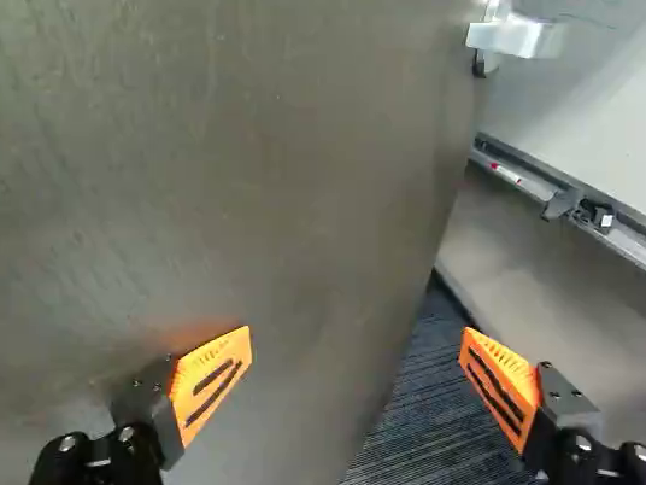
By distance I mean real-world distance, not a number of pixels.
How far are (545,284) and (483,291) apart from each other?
0.312 metres

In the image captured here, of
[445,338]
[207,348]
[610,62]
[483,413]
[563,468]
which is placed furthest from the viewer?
[445,338]

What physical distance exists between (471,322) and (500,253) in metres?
0.343

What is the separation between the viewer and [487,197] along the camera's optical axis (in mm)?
1202

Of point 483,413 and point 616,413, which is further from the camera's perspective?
point 483,413

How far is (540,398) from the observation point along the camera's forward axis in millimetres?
106

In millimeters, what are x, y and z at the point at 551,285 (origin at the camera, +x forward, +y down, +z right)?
(920, 148, 791)

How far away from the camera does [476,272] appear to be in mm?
1286

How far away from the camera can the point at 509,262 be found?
1.103m

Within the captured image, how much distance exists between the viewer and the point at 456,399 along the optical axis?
38.01 inches

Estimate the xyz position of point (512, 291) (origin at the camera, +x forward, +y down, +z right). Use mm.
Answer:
(1086, 198, 766)

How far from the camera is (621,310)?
2.328 ft

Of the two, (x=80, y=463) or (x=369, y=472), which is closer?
(x=80, y=463)

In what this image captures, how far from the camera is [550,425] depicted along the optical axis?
97 millimetres

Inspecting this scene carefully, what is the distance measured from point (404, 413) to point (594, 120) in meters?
0.996

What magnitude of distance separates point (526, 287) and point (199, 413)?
122.5cm

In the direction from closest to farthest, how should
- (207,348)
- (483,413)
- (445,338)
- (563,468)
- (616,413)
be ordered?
(563,468) < (207,348) < (616,413) < (483,413) < (445,338)

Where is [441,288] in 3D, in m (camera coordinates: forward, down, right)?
(1.428, 0.244, 0.615)

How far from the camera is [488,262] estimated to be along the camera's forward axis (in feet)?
3.981

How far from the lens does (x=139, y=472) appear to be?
0.089 meters

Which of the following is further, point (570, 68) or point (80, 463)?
point (570, 68)

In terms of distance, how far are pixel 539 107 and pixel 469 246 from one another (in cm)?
69.3

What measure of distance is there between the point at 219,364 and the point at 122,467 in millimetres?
65
